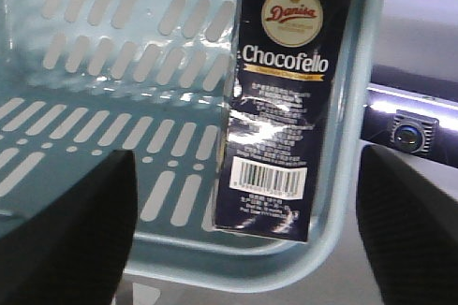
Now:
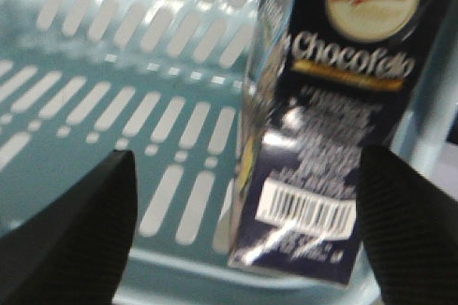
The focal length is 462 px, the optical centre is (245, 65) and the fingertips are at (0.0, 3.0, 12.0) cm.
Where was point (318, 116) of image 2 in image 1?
[266, 104]
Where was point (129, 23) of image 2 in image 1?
[123, 60]
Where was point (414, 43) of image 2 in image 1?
[325, 47]
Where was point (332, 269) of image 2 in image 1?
[293, 227]
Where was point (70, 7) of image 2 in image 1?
[72, 49]
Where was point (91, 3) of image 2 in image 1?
[89, 45]
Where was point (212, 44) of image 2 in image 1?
[194, 73]
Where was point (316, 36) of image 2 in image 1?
[257, 47]
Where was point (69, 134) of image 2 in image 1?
[77, 151]
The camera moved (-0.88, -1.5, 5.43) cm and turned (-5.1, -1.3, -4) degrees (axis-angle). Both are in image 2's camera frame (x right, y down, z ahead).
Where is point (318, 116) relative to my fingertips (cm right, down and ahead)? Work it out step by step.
In image 1: (266, 104)
Lens distortion: small
Without the rotation = (266, 104) rotated by (5.1, 1.3, 4) degrees = (275, 65)
Disparity in y = 65 - 116 = -51 px
Pixels from centre = 65 - 65 = 0 px
Depth = (focal length · move down - pixels from centre · move ahead) / disparity = (462 · (-1.5) - 0 · 5.43) / (-51) = (-693 - 0) / (-51) = -693 / (-51) = 13.6 cm
Right of the camera = (x - centre x) · depth / focal length = (318 - 245) · 13.6 / 462 = 2.1 cm
Down from the camera = (y - centre y) · depth / focal length = (116 - 65) · 13.6 / 462 = 1.5 cm
Offset = (right, down, depth) - fingertips = (2.1, 1.5, 13.6) - (0.0, 3.0, 12.0) = (2.1, -1.5, 1.6) cm
Between the fingers? no
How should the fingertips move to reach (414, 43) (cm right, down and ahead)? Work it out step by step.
In image 1: (325, 47)
Lens distortion: small
Without the rotation = (325, 47) rotated by (5.1, 1.3, 4) degrees = (339, 12)
Disparity in x = 339 - 414 = -75 px
Pixels from centre = 339 - 245 = 94 px
Depth = (focal length · move right - pixels from centre · move ahead) / disparity = (462 · (-0.88) - 94 · 5.43) / (-75) = (-406.56 - 510.42) / (-75) = -916.98 / (-75) = 12.2 cm
Right of the camera = (x - centre x) · depth / focal length = (414 - 245) · 12.2 / 462 = 4.5 cm
Down from the camera = (y - centre y) · depth / focal length = (43 - 65) · 12.2 / 462 = -0.6 cm
Offset = (right, down, depth) - fingertips = (4.5, -0.6, 12.2) - (0.0, 3.0, 12.0) = (4.5, -3.6, 0.2) cm
Between the fingers? no
